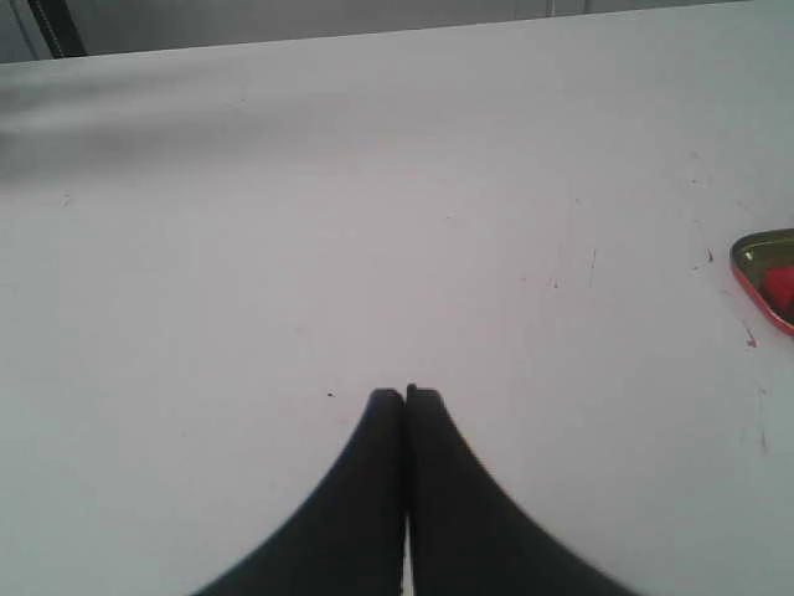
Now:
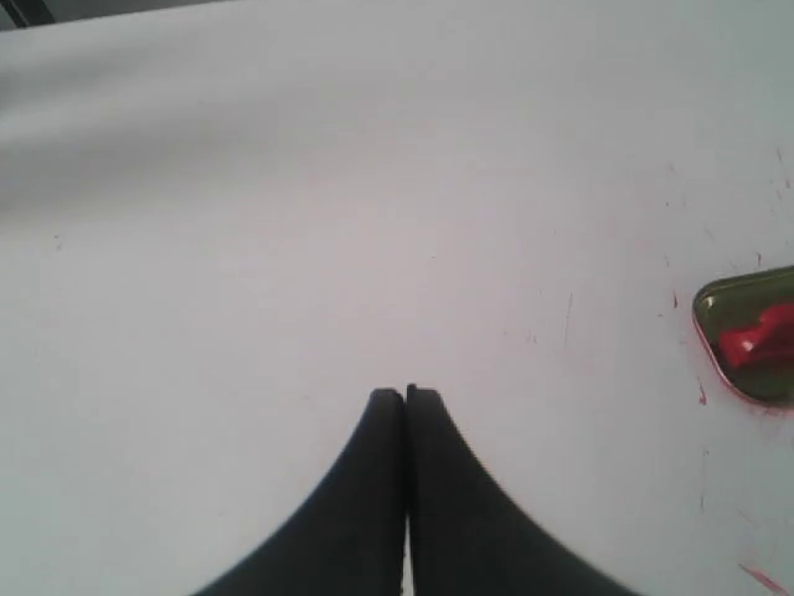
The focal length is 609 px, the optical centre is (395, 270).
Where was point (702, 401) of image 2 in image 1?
[751, 344]
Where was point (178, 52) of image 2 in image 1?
[204, 75]
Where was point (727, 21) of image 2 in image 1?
[735, 63]
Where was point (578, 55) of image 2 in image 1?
[591, 82]
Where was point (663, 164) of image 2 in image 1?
[683, 154]
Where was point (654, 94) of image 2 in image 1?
[669, 108]
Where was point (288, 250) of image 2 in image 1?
[288, 209]
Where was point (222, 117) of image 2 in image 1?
[238, 116]
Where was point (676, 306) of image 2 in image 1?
[712, 260]
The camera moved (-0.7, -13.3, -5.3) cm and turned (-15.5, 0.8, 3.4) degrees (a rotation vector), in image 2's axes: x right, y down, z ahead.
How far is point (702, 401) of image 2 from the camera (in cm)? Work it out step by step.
Match in image 1: (751, 344)
Lens distortion: small
Without the rotation = (751, 344) rotated by (15.5, -0.8, -3.4) degrees = (741, 157)
Shift in y = 157 - 401 = -244 px
Pixels from centre = 157 - 270 = -113 px
Depth = (focal length · move down - pixels from centre · move ahead) / shift = (609 · (-13.3) - (-113) · (-5.3)) / (-244) = (-8099.7 - 598.9) / (-244) = -8698.6 / (-244) = 35.6 cm
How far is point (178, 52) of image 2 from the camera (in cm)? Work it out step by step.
Match in image 1: (204, 75)
Lens distortion: small
Without the rotation = (204, 75) rotated by (15.5, -0.8, -3.4) degrees = (150, -116)
Shift in y = -116 - 52 = -168 px
Pixels from centre = -116 - 270 = -386 px
Depth = (focal length · move down - pixels from centre · move ahead) / shift = (609 · (-13.3) - (-386) · (-5.3)) / (-168) = (-8099.7 - 2045.8) / (-168) = -10145.5 / (-168) = 60.4 cm
